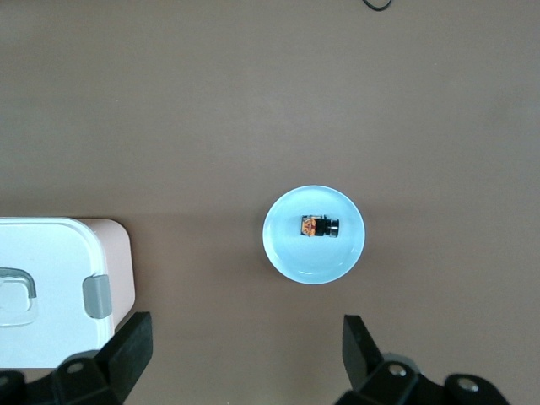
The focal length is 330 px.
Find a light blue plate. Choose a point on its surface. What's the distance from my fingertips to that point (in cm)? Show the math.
Where the fingertips would meet: pixel (250, 322), depth ≈ 16.4 cm
Light blue plate: pixel (315, 259), depth ≈ 60.8 cm
Forward = object depth − fingertip depth = 60.8 − 16.4 = 44.4 cm
Right of the fingertips ≈ 9.2 cm
Down from the fingertips ≈ 4.4 cm
Straight-line distance = √(forward² + right² + down²) = √(44.4² + 9.2² + 4.4²) = 45.6 cm
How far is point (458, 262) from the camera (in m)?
0.597
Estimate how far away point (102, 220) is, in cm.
59.1
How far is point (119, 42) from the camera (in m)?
0.578
